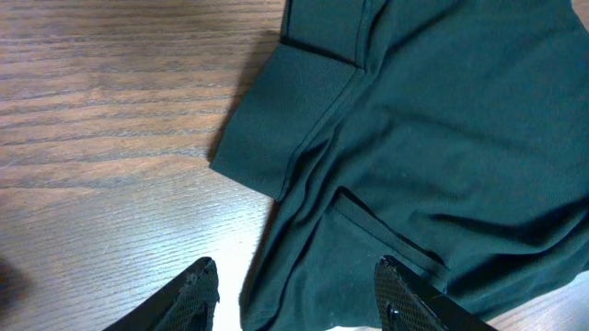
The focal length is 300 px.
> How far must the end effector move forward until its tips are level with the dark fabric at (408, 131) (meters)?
The dark fabric at (408, 131): 0.20 meters.
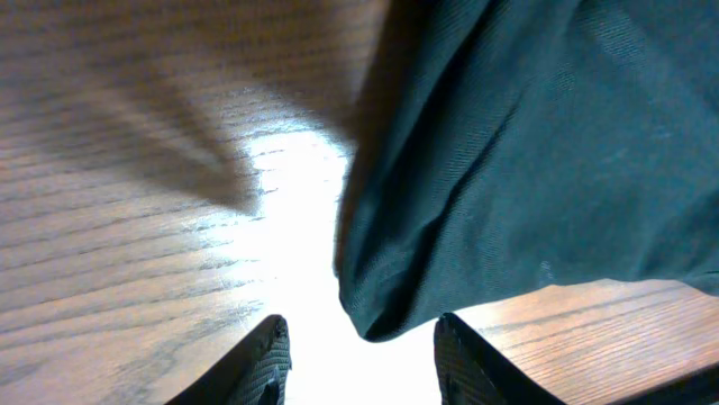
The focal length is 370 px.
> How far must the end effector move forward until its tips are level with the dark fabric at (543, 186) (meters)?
The dark fabric at (543, 186): 0.05 meters.
